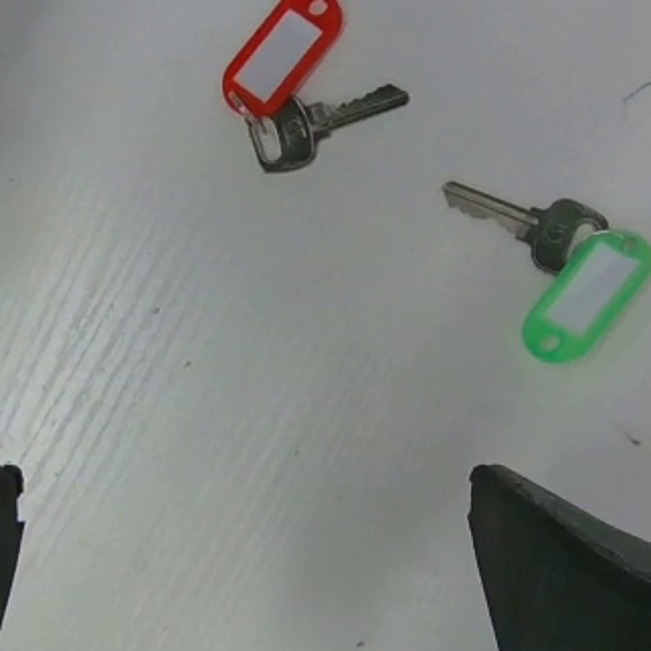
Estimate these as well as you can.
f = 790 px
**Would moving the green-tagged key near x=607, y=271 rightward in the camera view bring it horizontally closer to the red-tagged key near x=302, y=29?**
no

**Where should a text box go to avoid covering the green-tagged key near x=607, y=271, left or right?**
left

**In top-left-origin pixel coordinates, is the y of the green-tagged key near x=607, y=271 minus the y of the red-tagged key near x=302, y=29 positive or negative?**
positive

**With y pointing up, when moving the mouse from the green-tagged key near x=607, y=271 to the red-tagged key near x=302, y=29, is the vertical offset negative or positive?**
positive

